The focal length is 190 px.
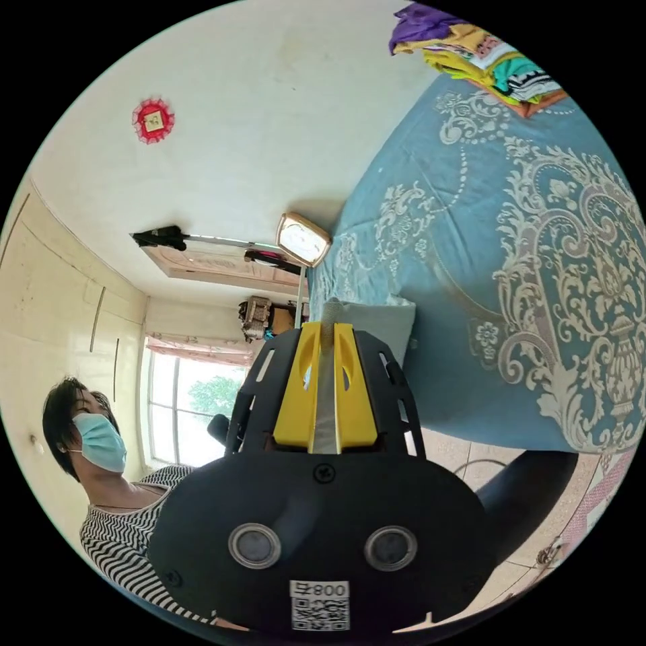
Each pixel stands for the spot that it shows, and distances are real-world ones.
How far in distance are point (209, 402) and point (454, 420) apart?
4.088m

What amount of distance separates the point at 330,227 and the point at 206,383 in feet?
11.776

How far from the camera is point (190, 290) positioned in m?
2.545

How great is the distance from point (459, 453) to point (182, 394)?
4.343 m

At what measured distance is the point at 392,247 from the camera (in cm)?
53.8

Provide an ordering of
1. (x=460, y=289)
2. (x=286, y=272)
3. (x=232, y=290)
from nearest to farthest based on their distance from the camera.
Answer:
1. (x=460, y=289)
2. (x=286, y=272)
3. (x=232, y=290)

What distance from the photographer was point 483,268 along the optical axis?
0.258 metres

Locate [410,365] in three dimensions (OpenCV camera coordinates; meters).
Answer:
(0.194, 0.083, 0.405)

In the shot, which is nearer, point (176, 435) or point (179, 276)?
point (179, 276)

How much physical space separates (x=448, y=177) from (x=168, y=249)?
2337 millimetres

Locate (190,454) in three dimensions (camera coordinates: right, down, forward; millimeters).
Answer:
(-2893, 2668, 2898)

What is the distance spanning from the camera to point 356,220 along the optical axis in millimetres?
799

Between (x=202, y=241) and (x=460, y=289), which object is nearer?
(x=460, y=289)

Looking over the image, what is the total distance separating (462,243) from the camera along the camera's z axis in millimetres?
300

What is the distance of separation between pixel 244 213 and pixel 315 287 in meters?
0.738

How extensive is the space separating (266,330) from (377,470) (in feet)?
9.412

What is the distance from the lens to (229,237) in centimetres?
134.0

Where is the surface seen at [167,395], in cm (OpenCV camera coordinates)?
(-326.9, 135.8, 296.5)

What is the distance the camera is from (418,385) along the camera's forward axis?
37.2cm

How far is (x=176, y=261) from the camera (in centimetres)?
177.8

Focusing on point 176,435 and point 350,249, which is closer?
point 350,249

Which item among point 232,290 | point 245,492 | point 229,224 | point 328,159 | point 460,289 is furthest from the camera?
point 232,290

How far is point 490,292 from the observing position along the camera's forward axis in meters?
0.244
